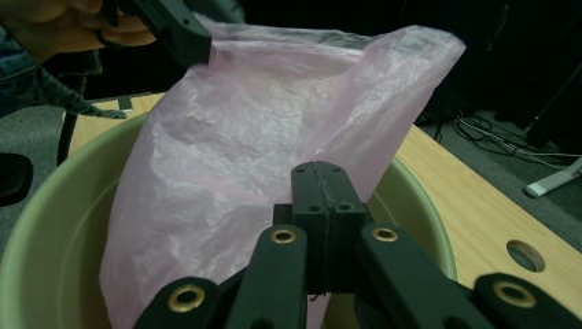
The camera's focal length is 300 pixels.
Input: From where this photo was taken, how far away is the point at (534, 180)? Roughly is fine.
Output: 160 centimeters
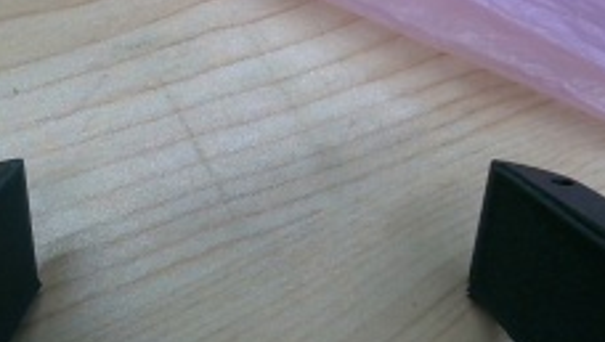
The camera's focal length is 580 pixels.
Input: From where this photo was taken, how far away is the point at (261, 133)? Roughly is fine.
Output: 12 centimeters
